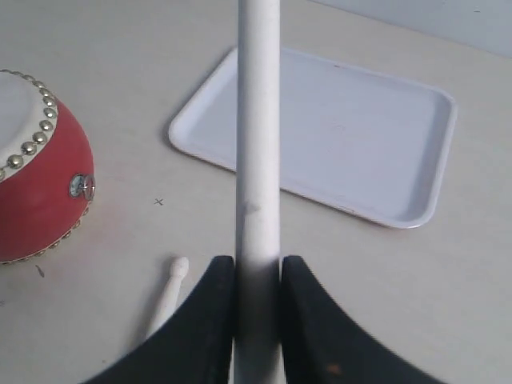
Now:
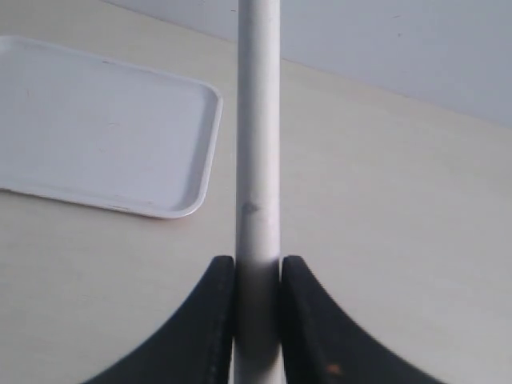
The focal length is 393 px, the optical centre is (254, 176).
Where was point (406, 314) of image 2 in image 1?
out of view
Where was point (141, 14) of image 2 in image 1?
[371, 18]
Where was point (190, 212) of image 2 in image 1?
[417, 225]
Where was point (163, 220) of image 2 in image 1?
[387, 228]
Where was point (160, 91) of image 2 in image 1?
[388, 96]
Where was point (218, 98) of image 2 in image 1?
[452, 105]
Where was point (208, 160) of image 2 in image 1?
[439, 172]
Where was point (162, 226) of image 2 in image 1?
[386, 235]
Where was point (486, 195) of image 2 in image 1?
out of view
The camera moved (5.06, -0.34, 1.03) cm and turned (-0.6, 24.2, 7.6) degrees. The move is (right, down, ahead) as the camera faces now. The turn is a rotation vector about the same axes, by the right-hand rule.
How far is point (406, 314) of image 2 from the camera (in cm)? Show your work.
Same point in image 1: out of view, so can't triangulate
Depth ≈ 34.9 cm
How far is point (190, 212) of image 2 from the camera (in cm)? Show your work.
Same point in image 1: (417, 225)
Lens distortion: small
With the camera's turn undone = (417, 225) rotated by (0.6, -24.2, -7.6) degrees = (247, 207)
Disparity in x = 247 − 190 = 57 px
Pixels from centre = 247 − 254 = -7 px
Depth = (focal length × move right − pixels from centre × move ahead) ÷ disparity = (393 × 5.06 − (-7) × 1.03) ÷ 57 = (1988.58 − (-7.21)) ÷ 57 = 1995.79 ÷ 57 = 35.0 cm
